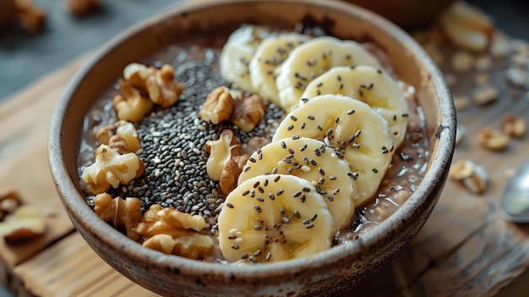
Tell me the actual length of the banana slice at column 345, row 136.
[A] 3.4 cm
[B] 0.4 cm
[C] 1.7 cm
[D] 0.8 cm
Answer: A
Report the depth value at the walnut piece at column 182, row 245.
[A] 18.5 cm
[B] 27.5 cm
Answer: B
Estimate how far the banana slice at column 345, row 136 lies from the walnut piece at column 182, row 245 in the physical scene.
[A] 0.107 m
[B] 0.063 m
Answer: B
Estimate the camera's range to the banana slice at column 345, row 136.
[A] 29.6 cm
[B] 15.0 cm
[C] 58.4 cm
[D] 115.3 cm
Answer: A
